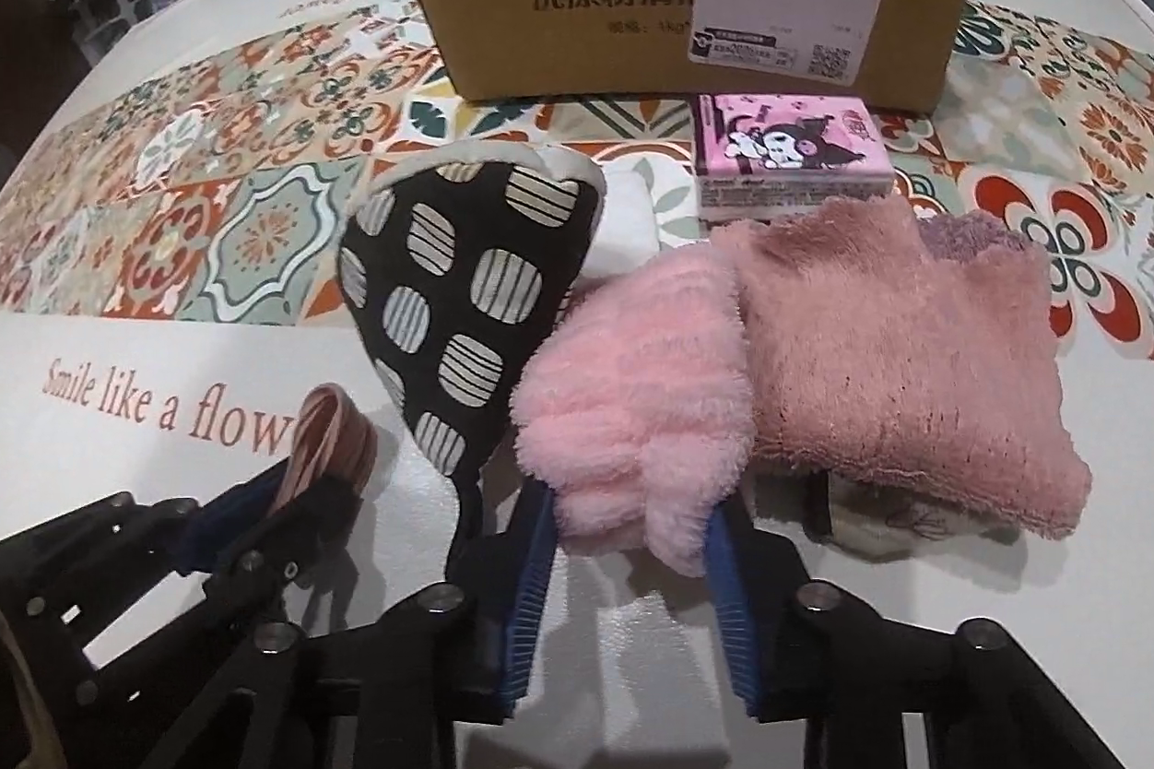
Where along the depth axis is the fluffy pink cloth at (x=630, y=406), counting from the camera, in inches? 4.5 in
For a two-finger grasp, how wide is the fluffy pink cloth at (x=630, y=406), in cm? 5.0 cm
